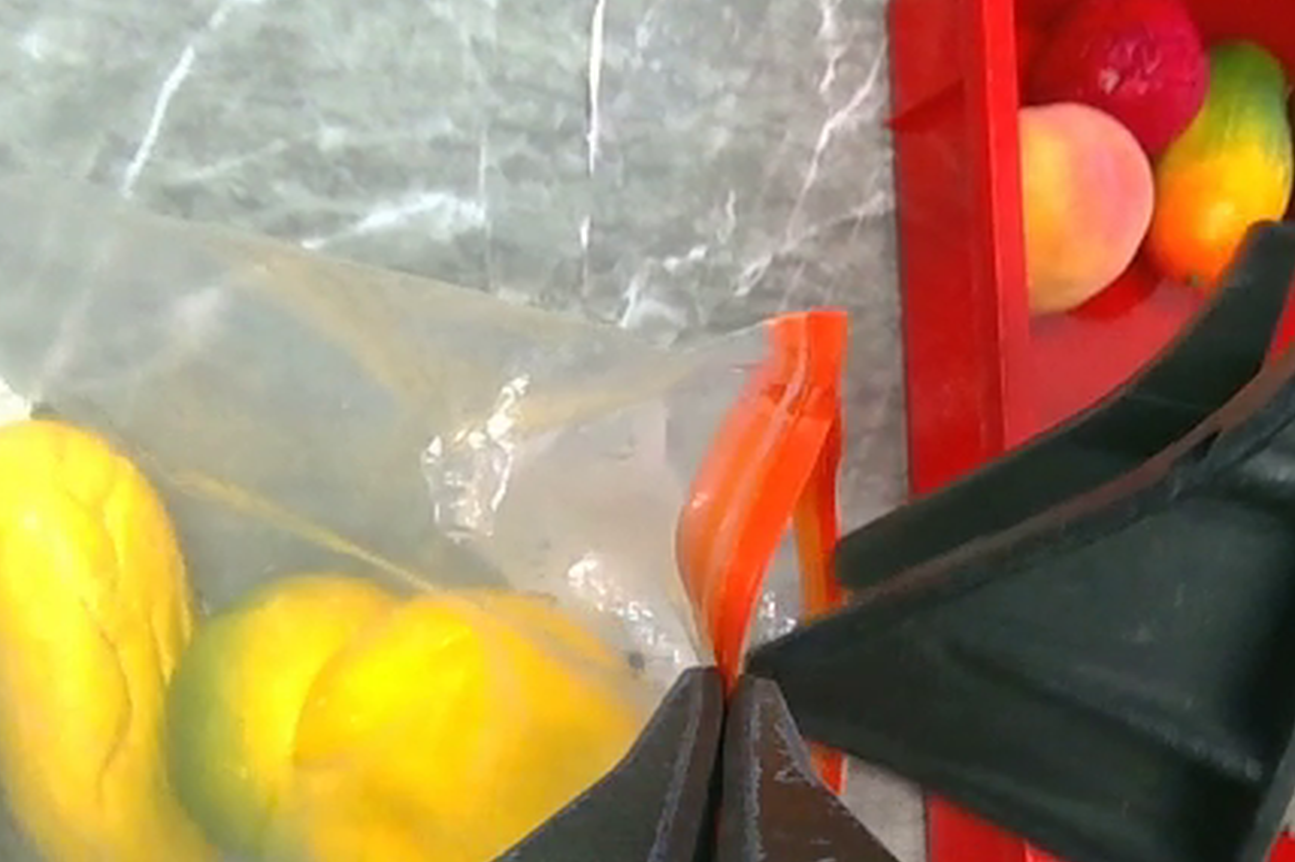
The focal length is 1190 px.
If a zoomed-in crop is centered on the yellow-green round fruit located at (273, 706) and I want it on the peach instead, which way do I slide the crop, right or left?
right

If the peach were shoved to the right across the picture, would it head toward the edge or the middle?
the edge

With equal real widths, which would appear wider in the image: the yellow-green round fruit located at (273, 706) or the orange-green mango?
the yellow-green round fruit

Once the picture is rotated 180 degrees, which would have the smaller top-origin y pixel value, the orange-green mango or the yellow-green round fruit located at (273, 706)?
the yellow-green round fruit

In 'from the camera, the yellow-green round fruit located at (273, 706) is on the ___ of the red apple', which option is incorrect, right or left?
right

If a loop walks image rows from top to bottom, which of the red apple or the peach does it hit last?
the peach

